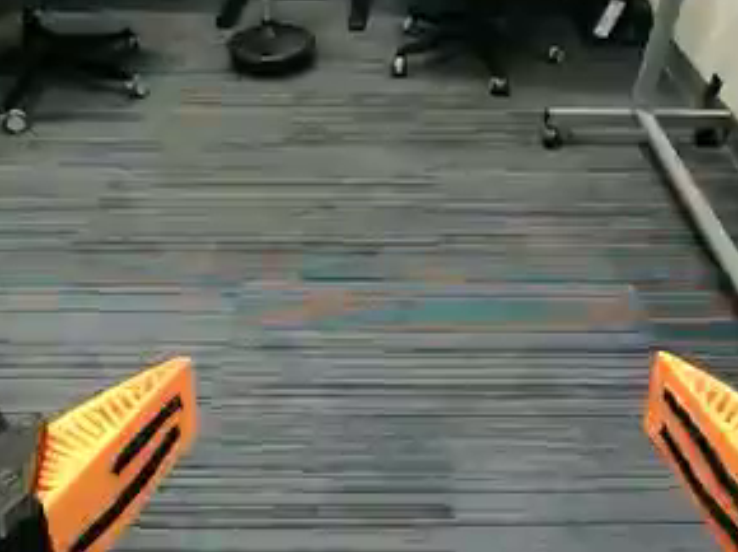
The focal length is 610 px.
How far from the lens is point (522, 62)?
87.06 inches

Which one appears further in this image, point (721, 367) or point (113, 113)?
point (113, 113)

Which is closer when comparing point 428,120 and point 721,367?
point 721,367

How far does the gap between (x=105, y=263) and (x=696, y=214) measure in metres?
1.421

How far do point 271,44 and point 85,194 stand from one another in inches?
34.64

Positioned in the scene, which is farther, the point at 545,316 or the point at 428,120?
the point at 428,120

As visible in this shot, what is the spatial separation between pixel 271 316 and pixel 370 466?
1.378 feet

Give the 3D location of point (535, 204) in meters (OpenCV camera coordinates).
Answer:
(0.449, -0.194, 1.599)

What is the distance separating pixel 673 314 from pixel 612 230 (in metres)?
0.290

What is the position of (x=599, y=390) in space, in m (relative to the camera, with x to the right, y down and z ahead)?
(0.453, 0.223, 1.181)

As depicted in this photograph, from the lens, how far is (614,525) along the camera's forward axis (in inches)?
39.26

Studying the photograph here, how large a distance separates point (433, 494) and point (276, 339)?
46.4 centimetres

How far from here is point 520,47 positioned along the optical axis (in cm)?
231.0

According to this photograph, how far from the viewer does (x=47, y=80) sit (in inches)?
85.58

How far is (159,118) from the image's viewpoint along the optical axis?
197.4cm

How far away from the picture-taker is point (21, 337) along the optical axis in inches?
52.60

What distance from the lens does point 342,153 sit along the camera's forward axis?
1.801m

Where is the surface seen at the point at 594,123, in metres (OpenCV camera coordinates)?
(0.678, -0.462, 1.761)

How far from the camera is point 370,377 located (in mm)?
1228

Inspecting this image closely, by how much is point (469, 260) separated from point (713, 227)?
0.573m

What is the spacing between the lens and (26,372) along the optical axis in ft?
4.165
